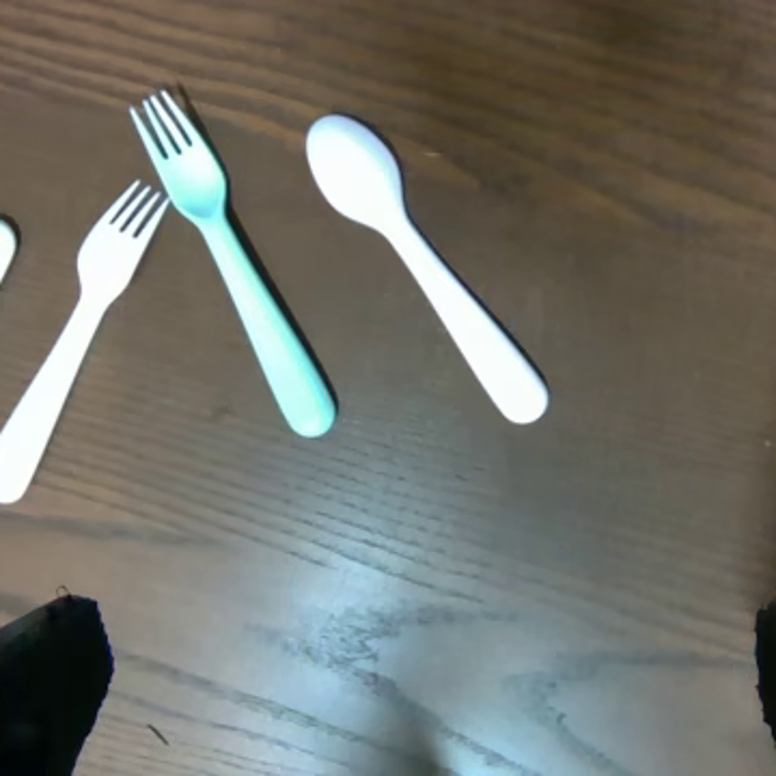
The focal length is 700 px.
After a vertical flip (top swapped with bottom), which half of the image would the white fork at pixel column 119, row 238 be in, left or right?
Answer: Left.
Nudging the mint-green plastic fork at pixel column 175, row 147 so it sits nearer the image's vertical centre line means moving it which way, left or right?
Answer: Right.
